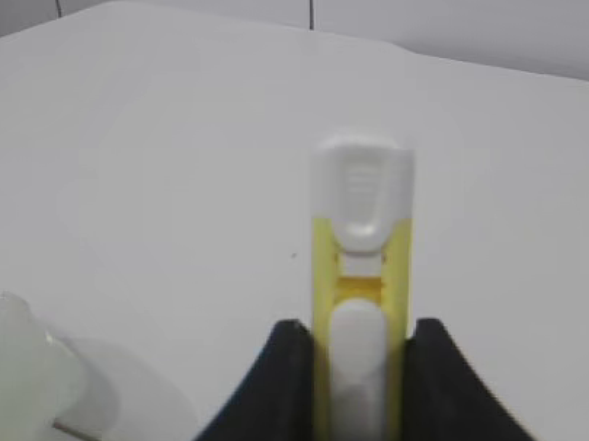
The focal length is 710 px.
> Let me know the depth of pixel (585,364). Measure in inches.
14.4
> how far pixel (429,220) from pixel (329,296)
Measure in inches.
15.6
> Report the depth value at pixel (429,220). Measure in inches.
19.4
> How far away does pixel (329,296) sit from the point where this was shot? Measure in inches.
4.2
